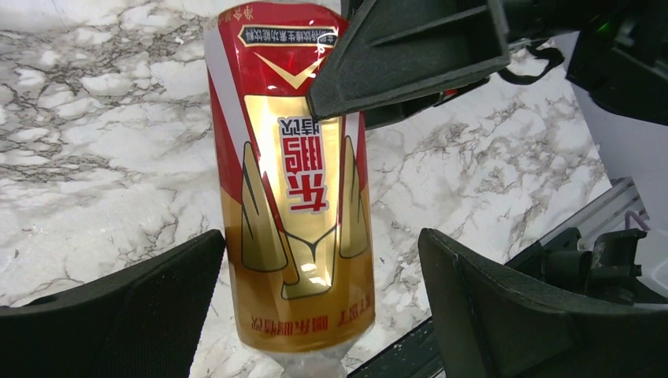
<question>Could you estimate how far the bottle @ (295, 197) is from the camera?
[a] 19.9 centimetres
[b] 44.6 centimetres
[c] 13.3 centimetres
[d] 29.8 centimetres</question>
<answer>[c] 13.3 centimetres</answer>
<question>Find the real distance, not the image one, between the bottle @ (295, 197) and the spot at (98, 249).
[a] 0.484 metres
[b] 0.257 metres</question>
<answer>[b] 0.257 metres</answer>
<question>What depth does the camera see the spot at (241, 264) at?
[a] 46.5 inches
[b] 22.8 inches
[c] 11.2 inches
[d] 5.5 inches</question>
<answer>[d] 5.5 inches</answer>
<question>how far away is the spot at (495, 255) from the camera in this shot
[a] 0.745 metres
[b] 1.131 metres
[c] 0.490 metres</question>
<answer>[c] 0.490 metres</answer>
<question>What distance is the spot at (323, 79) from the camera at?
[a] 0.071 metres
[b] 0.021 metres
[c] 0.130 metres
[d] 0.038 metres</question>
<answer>[c] 0.130 metres</answer>
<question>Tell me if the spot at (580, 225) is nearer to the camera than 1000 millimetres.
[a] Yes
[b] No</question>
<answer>[a] Yes</answer>
